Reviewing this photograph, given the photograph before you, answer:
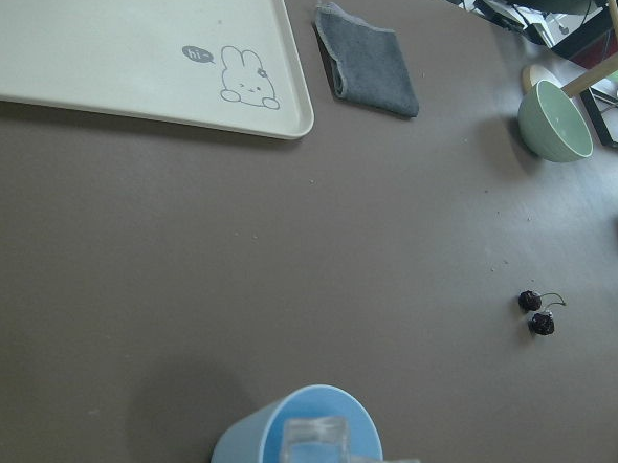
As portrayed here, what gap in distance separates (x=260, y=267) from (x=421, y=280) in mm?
179

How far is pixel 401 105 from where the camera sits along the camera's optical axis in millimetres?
552

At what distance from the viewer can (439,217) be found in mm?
531

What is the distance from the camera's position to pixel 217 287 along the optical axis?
345 mm

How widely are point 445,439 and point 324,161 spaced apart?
267 millimetres

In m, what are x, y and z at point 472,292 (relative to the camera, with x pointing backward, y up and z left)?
(-0.511, -0.065, -0.173)

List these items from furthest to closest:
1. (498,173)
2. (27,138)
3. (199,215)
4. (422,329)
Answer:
(498,173) > (422,329) > (199,215) > (27,138)

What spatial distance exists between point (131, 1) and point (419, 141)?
13.03 inches

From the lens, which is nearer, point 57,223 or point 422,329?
point 57,223

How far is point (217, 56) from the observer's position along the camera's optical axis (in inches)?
16.97

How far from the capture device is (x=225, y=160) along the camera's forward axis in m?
0.393

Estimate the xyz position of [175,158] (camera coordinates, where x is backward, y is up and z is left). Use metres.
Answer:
(-0.367, 0.055, 0.100)

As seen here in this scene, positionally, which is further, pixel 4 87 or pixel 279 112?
pixel 279 112

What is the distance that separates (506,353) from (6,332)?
0.445m

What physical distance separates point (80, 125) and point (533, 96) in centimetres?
60.5

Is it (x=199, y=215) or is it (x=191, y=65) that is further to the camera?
(x=191, y=65)

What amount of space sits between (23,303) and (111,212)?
0.078 meters

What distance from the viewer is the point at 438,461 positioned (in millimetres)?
397

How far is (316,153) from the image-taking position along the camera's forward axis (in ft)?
1.504

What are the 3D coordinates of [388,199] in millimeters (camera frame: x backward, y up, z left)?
(-492, 32, -80)

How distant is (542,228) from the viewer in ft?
2.145

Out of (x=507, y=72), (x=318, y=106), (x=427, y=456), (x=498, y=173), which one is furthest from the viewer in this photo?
(x=507, y=72)

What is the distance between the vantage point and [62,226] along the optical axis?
0.990ft
